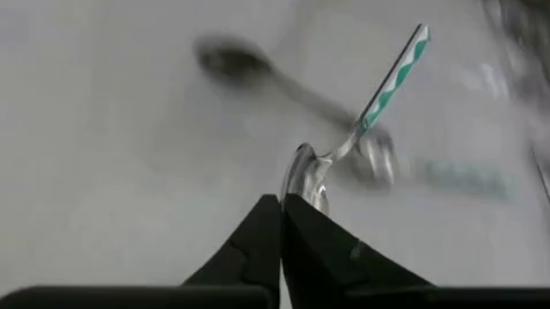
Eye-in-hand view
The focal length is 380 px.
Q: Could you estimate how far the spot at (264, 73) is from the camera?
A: 11.4 inches
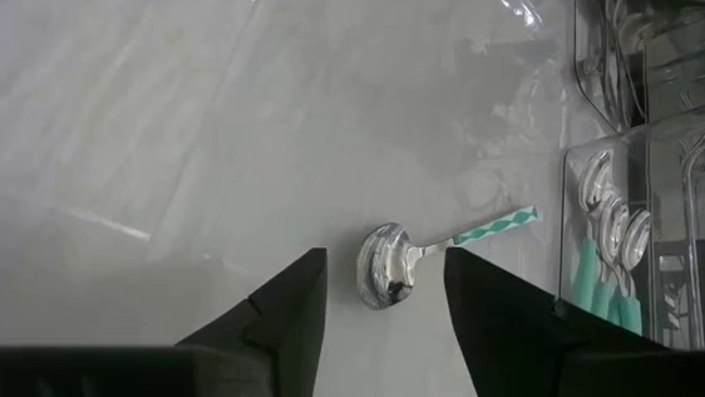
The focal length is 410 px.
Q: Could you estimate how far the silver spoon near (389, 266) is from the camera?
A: 7.2 inches
